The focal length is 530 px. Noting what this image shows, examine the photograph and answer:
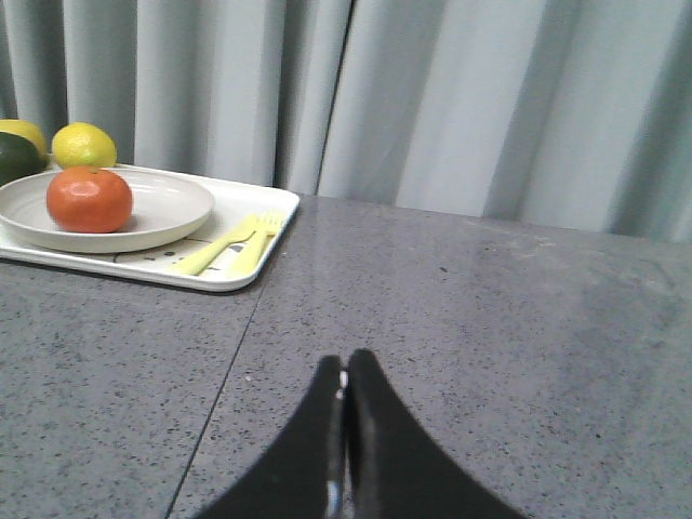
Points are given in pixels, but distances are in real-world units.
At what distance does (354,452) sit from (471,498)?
0.094ft

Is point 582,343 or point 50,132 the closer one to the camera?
point 582,343

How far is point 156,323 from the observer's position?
38.9 cm

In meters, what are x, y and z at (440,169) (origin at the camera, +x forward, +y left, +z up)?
(0.723, -0.133, 0.105)

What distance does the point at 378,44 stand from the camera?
25.58 inches

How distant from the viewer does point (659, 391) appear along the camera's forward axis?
395mm

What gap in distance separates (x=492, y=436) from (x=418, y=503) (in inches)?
11.39

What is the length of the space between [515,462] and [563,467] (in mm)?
28

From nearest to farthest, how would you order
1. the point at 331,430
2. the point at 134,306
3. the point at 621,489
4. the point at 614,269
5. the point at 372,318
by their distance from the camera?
the point at 331,430, the point at 621,489, the point at 134,306, the point at 372,318, the point at 614,269

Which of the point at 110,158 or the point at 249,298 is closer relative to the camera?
the point at 249,298

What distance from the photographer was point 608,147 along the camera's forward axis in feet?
2.282

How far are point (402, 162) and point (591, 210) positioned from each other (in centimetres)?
26.5

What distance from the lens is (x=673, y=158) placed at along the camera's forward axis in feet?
2.330

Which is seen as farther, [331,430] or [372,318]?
[372,318]

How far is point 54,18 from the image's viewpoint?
2.278 feet

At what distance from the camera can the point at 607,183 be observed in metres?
0.713

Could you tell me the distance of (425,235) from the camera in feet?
2.096

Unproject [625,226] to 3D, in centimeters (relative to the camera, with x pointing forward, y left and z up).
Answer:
(75.0, -39.5, 2.8)

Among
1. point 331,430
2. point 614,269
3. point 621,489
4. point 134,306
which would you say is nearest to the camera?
point 331,430

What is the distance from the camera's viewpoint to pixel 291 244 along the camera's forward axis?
1.833 ft

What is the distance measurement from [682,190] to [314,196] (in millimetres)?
495

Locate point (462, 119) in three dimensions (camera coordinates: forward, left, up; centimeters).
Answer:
(69.2, -15.5, 16.5)

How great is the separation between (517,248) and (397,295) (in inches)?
8.82
